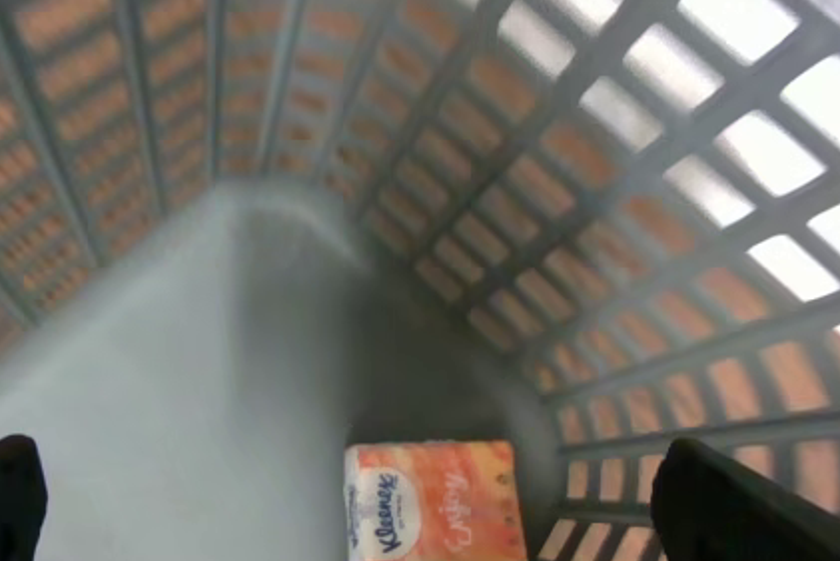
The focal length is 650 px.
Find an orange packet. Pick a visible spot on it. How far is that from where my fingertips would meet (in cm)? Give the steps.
Where the fingertips would meet: at (340, 473), depth ≈ 9.5 cm
Orange packet: at (429, 492), depth ≈ 27.3 cm
Forward = object depth - fingertip depth = 27.3 - 9.5 = 17.8 cm
Right of the fingertips ≈ 3.6 cm
Down from the fingertips ≈ 7.1 cm
Straight-line distance = sqrt(forward^2 + right^2 + down^2) = sqrt(17.8^2 + 3.6^2 + 7.1^2) = 19.5 cm
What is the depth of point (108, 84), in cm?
20.0
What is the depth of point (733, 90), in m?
0.170
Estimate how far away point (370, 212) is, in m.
0.320
